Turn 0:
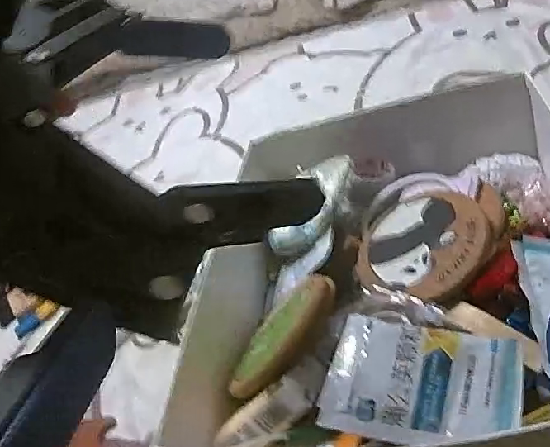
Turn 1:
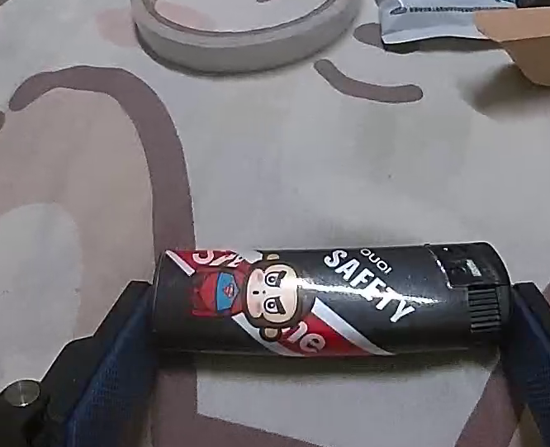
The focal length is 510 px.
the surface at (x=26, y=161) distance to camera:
15.0cm.
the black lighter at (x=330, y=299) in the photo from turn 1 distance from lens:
10.7cm.
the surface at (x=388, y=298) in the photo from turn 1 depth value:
10.6cm.
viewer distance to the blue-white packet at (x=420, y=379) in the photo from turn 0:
23.9cm.
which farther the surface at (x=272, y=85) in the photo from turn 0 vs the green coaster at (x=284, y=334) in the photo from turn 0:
The surface at (x=272, y=85) in the photo from turn 0.
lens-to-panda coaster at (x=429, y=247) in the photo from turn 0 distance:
33.0cm.
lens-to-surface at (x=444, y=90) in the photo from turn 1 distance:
15.3cm.
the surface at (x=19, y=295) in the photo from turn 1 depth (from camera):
12.7cm.
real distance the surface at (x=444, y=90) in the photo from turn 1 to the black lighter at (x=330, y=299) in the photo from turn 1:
8.5cm.
